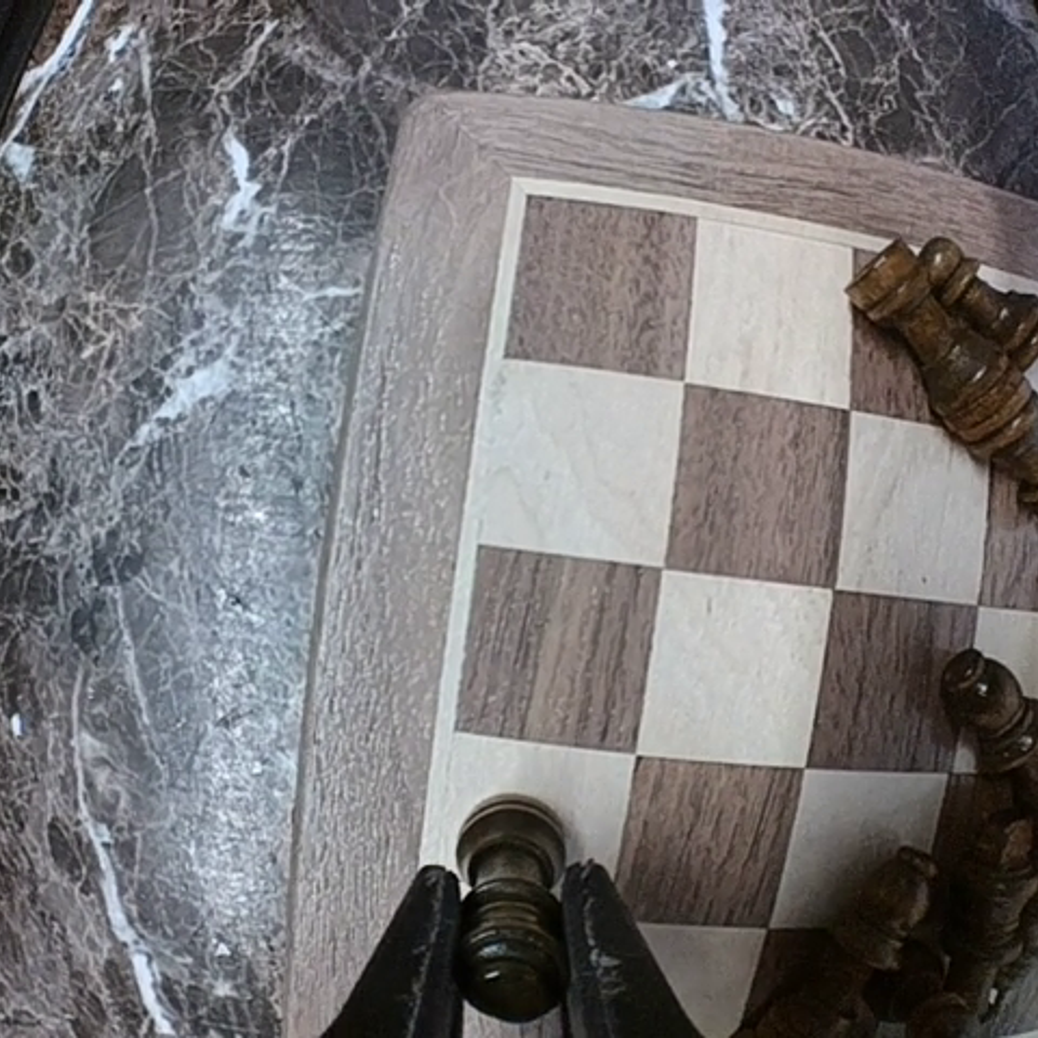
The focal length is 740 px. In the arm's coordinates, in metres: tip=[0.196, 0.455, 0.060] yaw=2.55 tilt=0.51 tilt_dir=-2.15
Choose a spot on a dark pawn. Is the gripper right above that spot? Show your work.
Dark pawn: pixel (511, 866)
Spot straight below the gripper: (513, 799)
Offset right in the picture ≈ 0.000 m
Offset up in the picture ≈ 0.004 m
Picture right, in the arm's axes = (cos(yaw), sin(yaw)) = (cos(2.55), sin(2.55)) = (-0.830, 0.558)
Picture up, in the arm's axes = (-sin(yaw), cos(yaw)) = (-0.558, -0.830)
Move = offset right × picture right + offset up × picture up = 0.000 × (-0.830, 0.558) + 0.004 × (-0.558, -0.830) = (-0.002, -0.003) m
Goal = tip + move = (0.196, 0.455) + (-0.002, -0.003) = (0.194, 0.452) m
Distance to move = √((-0.002)² + (-0.003)²) = 0.004 m
Lined up (within 0.02 m)? 0.004 < 0.02, so yes
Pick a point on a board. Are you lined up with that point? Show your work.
Board: pixel (375, 539)
Spot straight below the gripper: (513, 799)
Offset right in the picture ≈ -0.022 m
Offset up in the picture ≈ 0.050 m
Picture right, in the arm's axes = (cos(yaw), sin(yaw)) = (cos(2.55), sin(2.55)) = (-0.830, 0.558)
Picture up, in the arm's axes = (-sin(yaw), cos(yaw)) = (-0.558, -0.830)
Move = offset right × picture right + offset up × picture up = -0.022 × (-0.830, 0.558) + 0.050 × (-0.558, -0.830) = (-0.010, -0.054) m
Goal = tip + move = (0.196, 0.455) + (-0.010, -0.054) = (0.186, 0.401) m
Distance to move = √((-0.010)² + (-0.054)²) = 0.055 m
Lined up (within 0.02 m)? 0.055 ≥ 0.02, so no
